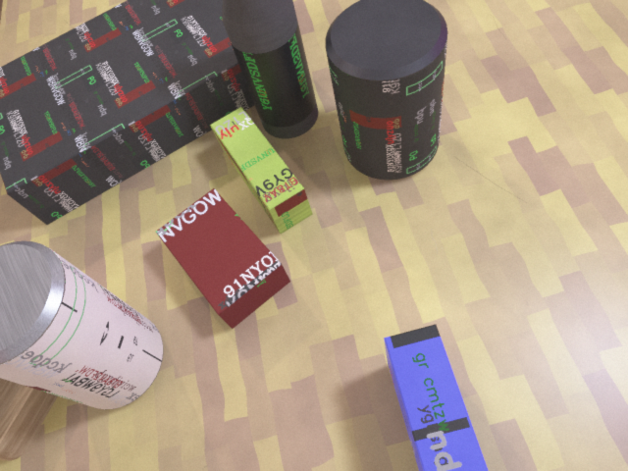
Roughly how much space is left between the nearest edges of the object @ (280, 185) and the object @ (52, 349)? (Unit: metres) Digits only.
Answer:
0.11
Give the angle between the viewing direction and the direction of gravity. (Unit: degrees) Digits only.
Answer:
30
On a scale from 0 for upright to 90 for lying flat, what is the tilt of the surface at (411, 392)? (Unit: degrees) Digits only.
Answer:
90
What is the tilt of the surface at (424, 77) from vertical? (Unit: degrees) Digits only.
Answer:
0
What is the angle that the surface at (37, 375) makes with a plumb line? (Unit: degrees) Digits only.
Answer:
0
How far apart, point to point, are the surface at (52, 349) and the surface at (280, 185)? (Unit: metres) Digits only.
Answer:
0.17
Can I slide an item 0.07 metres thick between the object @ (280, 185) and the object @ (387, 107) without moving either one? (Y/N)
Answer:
N
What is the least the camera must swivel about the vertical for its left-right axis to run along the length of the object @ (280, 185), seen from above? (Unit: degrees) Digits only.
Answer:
58
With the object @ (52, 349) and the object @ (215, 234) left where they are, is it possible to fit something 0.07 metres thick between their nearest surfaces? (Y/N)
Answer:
N
